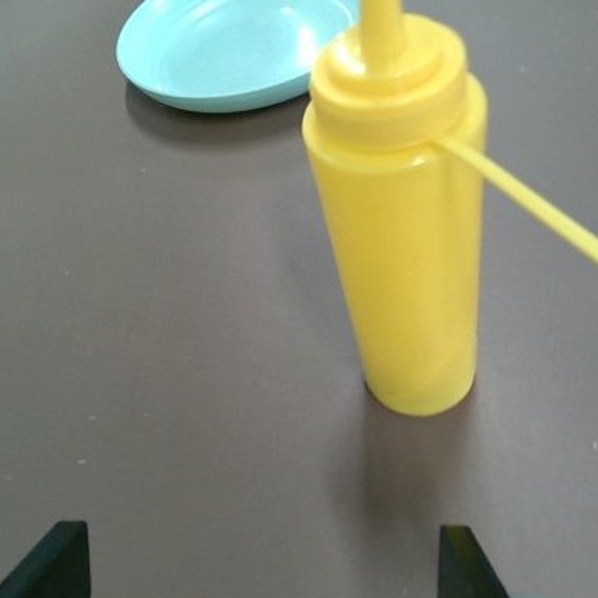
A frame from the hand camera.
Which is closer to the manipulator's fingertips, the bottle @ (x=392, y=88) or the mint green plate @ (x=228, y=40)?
the bottle
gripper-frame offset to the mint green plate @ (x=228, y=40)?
left 4.5 cm, up 23.2 cm, forward 30.1 cm
